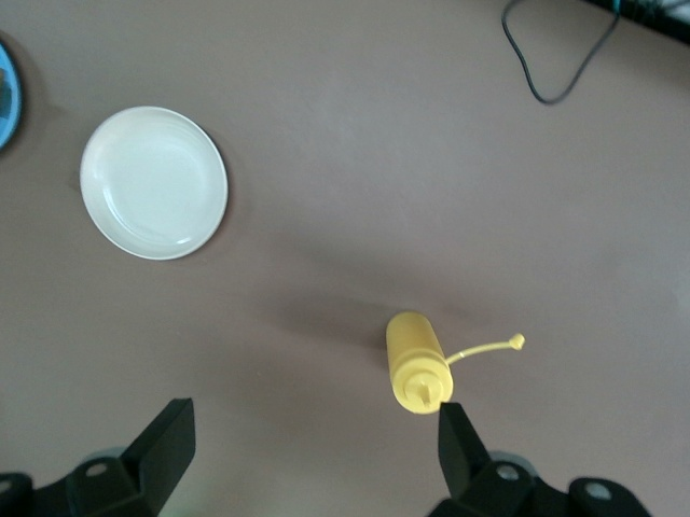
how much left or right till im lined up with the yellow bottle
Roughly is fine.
8 centimetres to the right

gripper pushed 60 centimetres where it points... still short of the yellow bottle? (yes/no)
no

